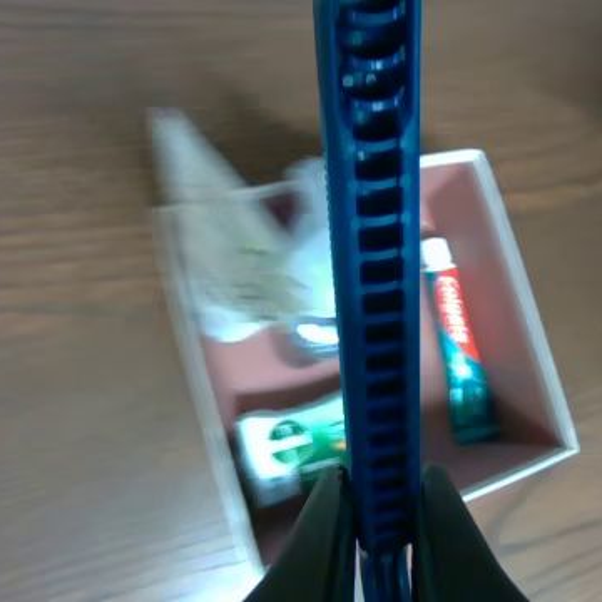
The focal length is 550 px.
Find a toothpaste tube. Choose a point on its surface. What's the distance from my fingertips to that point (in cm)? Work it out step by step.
Where the fingertips would meet: pixel (365, 494), depth: about 9.5 cm
Toothpaste tube: pixel (472, 417), depth: about 38.6 cm
Ahead = object depth - fingertip depth = 38.6 - 9.5 = 29.1 cm
Right of the fingertips: about 7.3 cm
Down from the fingertips: about 4.8 cm
Straight-line distance = sqrt(ahead^2 + right^2 + down^2) = sqrt(29.1^2 + 7.3^2 + 4.8^2) = 30.4 cm
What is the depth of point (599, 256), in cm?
45.0
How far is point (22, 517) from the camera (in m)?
0.312
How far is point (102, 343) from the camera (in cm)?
33.9
